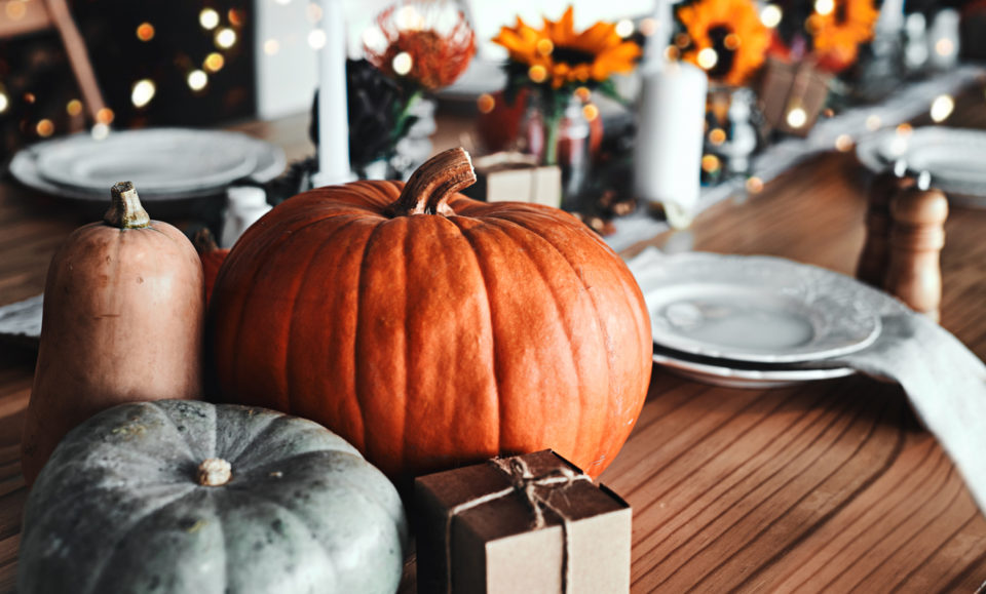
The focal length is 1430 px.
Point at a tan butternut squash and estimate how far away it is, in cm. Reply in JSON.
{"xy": [115, 323], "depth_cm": 86.5}
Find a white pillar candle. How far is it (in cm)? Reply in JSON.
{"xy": [671, 137], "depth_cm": 142.9}
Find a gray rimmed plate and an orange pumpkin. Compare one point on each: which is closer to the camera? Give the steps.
Gray rimmed plate: at (754, 309), depth ≈ 118.0 cm
Orange pumpkin: at (434, 324), depth ≈ 87.5 cm
Comparison: 87.5 < 118.0
Answer: orange pumpkin
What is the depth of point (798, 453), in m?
1.02
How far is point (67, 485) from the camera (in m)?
0.79
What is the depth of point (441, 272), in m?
0.88
